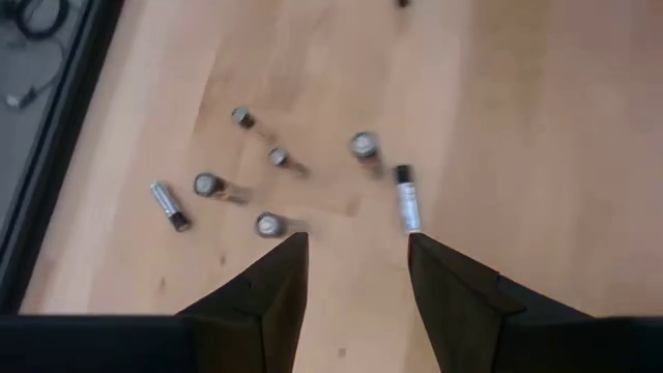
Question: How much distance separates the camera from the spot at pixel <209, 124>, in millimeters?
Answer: 257 mm

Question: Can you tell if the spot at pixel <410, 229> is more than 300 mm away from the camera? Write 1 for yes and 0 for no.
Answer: 0

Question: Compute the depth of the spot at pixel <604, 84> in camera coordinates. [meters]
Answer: 0.197 m

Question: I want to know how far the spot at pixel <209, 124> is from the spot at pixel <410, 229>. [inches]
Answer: 6.7 in

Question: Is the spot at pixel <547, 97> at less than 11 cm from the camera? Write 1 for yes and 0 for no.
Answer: 0

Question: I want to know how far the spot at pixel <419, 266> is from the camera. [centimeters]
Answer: 9.6 cm

